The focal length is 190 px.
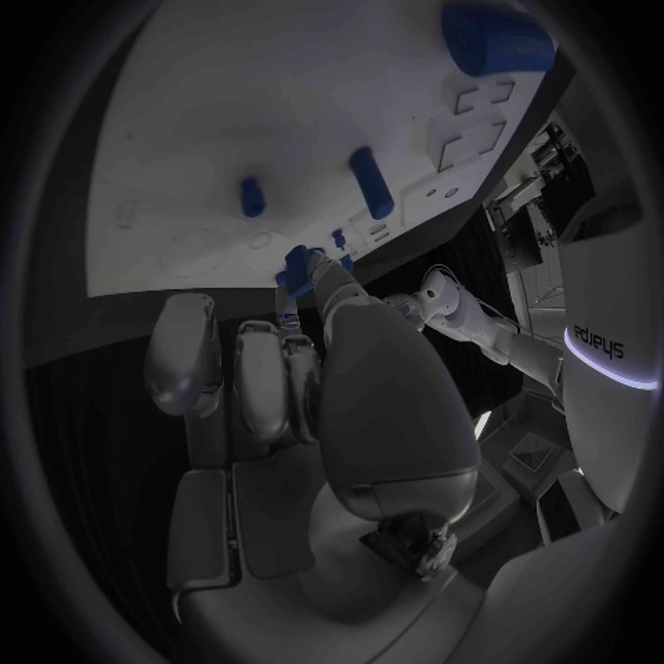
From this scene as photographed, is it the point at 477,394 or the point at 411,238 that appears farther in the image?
the point at 477,394

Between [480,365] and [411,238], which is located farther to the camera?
[480,365]

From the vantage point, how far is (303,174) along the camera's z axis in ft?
0.336

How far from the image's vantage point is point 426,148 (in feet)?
0.396

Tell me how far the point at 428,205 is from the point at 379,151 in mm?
177

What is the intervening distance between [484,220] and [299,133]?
1.626m

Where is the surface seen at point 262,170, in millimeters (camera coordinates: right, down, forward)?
(-37, -72, 87)

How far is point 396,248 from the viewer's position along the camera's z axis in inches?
16.71

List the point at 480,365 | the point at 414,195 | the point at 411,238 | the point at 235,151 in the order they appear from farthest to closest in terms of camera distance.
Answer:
the point at 480,365 > the point at 411,238 > the point at 414,195 > the point at 235,151

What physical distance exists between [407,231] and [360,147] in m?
0.283

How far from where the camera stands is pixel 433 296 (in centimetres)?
36.4

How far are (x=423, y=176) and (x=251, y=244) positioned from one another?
0.196 m

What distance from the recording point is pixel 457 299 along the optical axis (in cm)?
37.1

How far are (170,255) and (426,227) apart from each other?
0.443 m

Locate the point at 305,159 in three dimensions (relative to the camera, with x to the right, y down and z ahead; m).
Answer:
(-0.013, -0.081, 0.092)

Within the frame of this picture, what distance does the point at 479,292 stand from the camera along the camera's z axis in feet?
3.405

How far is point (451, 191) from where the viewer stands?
0.202m

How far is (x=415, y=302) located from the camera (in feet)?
1.257

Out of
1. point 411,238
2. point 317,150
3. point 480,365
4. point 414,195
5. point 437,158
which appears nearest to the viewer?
point 317,150

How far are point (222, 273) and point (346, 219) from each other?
0.153 metres

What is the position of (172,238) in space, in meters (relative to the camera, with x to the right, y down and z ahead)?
(-0.114, -0.054, 0.102)

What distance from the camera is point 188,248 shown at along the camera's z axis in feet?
0.401
